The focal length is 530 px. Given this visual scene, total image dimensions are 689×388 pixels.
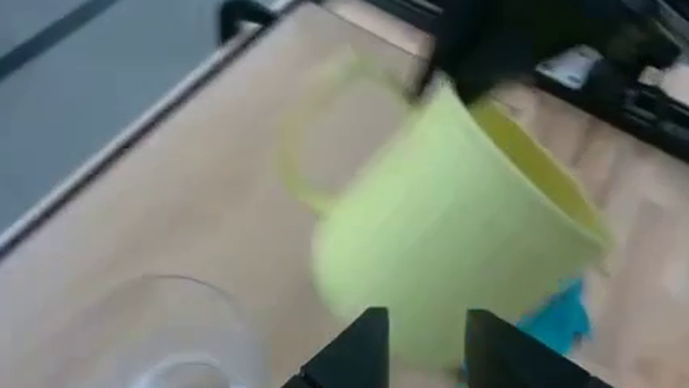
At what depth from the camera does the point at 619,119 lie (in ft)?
2.02

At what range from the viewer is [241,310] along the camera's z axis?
33.9cm

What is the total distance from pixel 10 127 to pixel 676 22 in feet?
5.72

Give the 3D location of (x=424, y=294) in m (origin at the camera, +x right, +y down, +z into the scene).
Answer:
(0.027, 0.033, 0.173)

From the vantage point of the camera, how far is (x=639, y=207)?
0.56 metres

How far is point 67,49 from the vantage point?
1740 millimetres

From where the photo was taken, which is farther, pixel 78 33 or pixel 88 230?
pixel 78 33

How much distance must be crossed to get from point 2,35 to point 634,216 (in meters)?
1.89

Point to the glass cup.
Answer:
(173, 380)

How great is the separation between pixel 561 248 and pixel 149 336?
261mm

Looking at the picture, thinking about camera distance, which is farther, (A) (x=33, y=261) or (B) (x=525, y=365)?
(A) (x=33, y=261)

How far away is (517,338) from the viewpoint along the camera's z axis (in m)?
0.09

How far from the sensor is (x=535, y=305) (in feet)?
0.56

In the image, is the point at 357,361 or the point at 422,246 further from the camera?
the point at 422,246

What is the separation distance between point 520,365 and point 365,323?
0.100ft

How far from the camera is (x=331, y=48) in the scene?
452 mm

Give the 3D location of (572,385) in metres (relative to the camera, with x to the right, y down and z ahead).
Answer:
(0.031, 0.026, 0.067)

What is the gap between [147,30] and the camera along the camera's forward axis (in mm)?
1821
